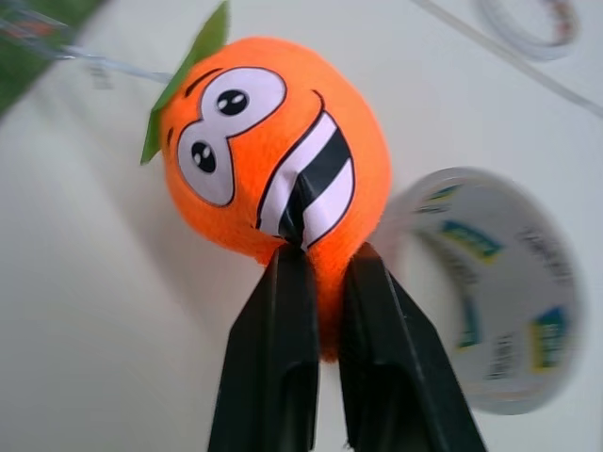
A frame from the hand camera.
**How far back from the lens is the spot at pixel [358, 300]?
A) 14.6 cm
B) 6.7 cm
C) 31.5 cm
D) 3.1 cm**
B)

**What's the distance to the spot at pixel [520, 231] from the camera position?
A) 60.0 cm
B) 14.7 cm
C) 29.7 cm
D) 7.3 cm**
B)

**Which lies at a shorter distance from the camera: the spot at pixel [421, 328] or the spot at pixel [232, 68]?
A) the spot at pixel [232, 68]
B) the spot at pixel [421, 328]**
B)

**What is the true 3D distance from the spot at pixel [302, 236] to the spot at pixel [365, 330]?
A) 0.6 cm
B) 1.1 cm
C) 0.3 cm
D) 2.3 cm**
D)

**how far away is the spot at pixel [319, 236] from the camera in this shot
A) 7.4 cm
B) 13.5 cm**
A)

